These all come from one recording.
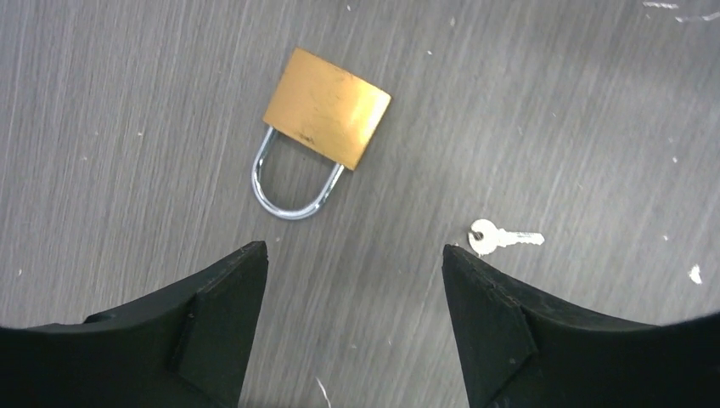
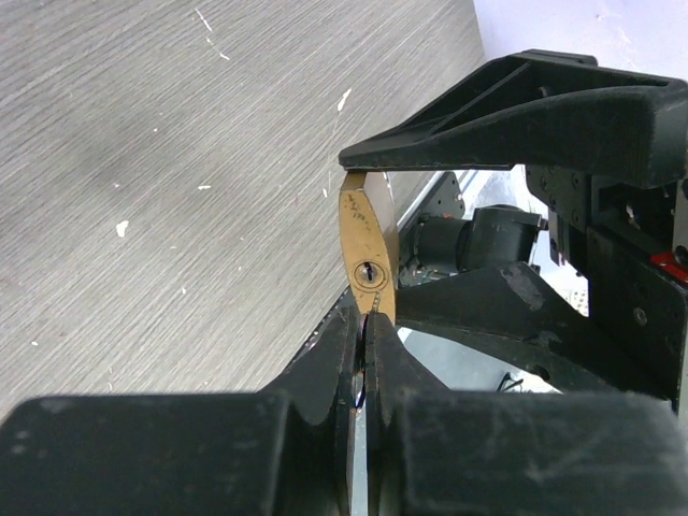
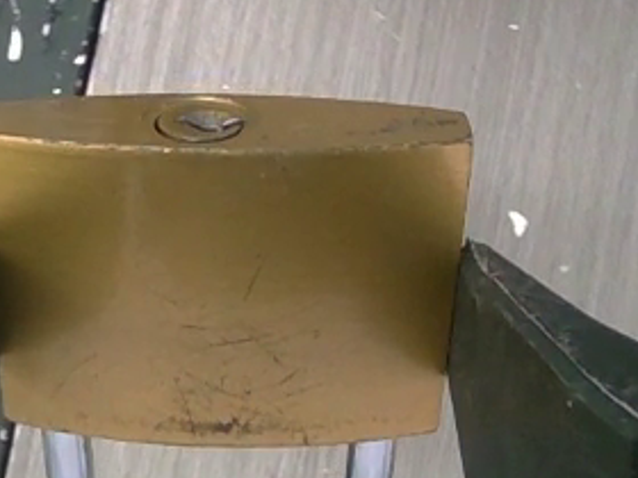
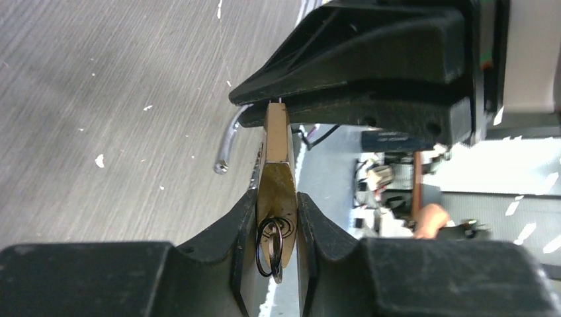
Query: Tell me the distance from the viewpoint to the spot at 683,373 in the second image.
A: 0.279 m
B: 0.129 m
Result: B
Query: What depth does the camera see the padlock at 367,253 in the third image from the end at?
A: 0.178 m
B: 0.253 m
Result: A
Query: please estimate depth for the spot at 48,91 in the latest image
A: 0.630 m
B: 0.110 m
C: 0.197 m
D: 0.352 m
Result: C
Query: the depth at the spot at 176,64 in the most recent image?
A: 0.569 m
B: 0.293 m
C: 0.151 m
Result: B
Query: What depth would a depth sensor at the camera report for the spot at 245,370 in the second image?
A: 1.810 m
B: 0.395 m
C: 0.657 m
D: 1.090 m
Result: B
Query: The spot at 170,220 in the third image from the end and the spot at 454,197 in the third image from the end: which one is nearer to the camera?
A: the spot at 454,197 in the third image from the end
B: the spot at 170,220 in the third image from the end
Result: B
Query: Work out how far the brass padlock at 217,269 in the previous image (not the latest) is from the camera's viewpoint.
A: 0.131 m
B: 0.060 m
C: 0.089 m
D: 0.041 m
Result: A
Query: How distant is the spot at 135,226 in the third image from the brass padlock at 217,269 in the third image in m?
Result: 0.012 m.
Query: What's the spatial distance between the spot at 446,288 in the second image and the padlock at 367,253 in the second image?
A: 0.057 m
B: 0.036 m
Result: A
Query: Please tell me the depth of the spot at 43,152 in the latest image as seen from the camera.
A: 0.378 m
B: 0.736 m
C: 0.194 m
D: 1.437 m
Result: C
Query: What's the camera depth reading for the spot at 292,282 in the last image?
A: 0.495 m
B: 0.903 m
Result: A
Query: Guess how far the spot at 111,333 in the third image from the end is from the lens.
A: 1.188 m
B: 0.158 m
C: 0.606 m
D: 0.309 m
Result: D
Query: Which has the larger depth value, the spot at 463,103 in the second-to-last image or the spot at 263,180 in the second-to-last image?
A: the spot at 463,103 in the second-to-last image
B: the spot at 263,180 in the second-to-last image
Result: A
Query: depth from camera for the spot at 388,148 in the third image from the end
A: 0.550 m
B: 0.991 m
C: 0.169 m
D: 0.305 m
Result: C
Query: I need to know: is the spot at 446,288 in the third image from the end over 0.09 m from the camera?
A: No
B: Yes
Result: B
